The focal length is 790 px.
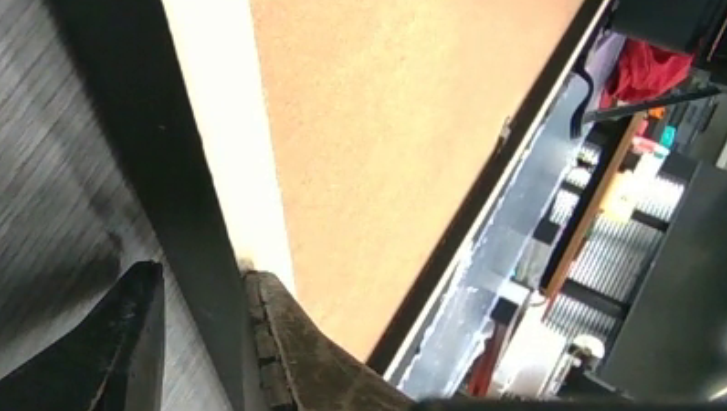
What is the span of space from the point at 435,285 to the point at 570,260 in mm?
2667

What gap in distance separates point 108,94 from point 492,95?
0.29 m

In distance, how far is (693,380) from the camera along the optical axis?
136.45 inches

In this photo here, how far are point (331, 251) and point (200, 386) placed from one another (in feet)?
0.21

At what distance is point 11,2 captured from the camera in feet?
0.29

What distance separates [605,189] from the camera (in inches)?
118.58

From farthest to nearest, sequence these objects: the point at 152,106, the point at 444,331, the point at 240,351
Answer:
the point at 444,331
the point at 240,351
the point at 152,106

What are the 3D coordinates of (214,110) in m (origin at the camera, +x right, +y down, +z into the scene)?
(-0.020, -0.013, 0.106)

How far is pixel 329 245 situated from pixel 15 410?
0.566ft

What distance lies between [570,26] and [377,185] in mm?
265

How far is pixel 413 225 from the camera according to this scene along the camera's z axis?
341 millimetres

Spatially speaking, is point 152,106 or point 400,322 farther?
point 400,322

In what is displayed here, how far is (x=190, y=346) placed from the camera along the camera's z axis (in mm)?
190

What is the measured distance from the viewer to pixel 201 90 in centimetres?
10.1

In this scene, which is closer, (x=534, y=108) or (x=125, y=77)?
(x=125, y=77)

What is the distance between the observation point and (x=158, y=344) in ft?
0.43

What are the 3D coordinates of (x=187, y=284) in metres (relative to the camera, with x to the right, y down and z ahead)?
(-0.037, 0.017, 0.163)

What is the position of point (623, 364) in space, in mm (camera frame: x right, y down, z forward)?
(1036, 647, 3497)

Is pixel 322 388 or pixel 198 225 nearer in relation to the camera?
pixel 322 388

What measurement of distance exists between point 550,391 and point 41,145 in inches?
45.39

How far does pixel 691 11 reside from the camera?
53.6cm

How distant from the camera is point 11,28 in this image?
0.09 m

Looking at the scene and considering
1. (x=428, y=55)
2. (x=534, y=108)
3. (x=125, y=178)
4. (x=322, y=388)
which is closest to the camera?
(x=322, y=388)
